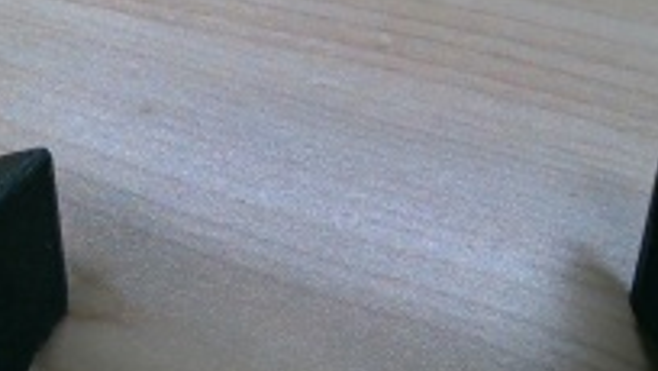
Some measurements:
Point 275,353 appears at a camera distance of 9.7 cm.
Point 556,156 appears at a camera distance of 11.3 cm.
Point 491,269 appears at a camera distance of 10.4 cm.
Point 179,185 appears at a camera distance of 10.7 cm.
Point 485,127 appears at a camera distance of 11.4 cm.
